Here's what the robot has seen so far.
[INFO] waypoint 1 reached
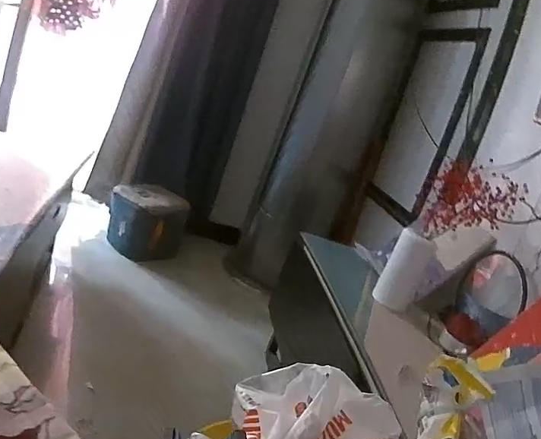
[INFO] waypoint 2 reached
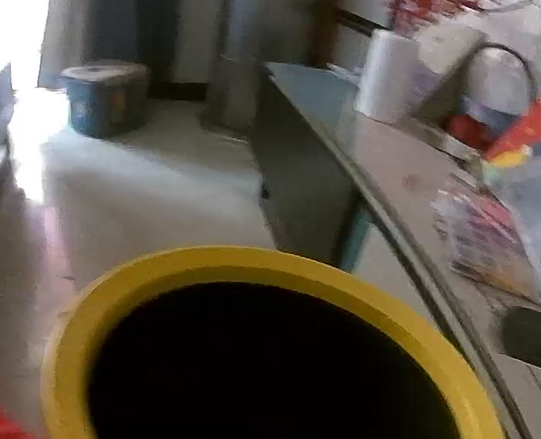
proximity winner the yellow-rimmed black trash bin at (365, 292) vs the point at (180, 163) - The yellow-rimmed black trash bin at (365, 292).
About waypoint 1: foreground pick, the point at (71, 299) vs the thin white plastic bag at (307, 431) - The thin white plastic bag at (307, 431).
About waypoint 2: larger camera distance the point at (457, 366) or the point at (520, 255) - The point at (520, 255).
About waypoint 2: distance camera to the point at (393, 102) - 0.96 m.
